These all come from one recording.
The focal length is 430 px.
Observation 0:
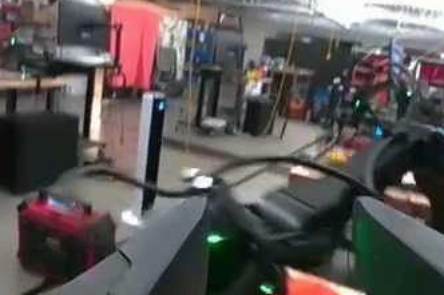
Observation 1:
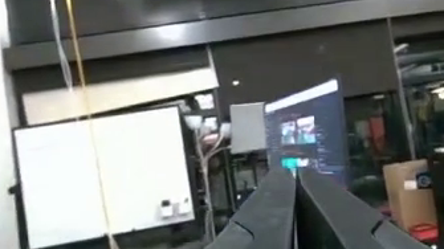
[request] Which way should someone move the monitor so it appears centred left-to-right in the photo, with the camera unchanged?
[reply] left
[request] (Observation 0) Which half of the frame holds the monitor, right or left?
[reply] left
